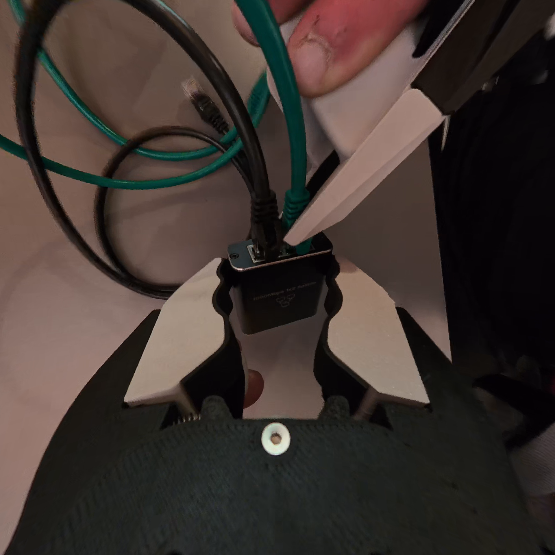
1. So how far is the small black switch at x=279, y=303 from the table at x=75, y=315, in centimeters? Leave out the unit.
15.7
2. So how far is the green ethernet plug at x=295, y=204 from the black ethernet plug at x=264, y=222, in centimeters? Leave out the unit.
1.5
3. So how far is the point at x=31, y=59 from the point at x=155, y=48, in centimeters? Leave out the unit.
12.5
